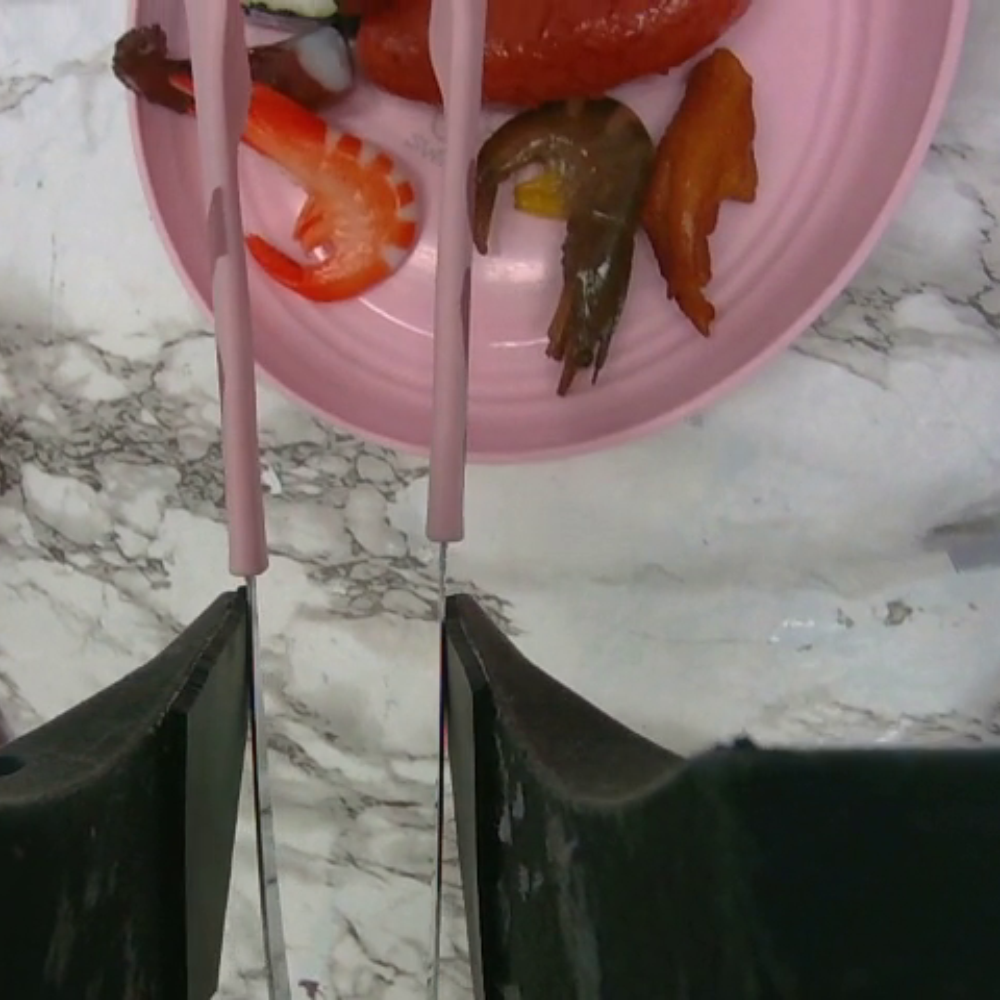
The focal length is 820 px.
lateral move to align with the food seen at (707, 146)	0.08 m right.
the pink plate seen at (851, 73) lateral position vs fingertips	0.11 m right.
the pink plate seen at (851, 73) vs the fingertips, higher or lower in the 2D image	Higher.
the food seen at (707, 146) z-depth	0.19 m.
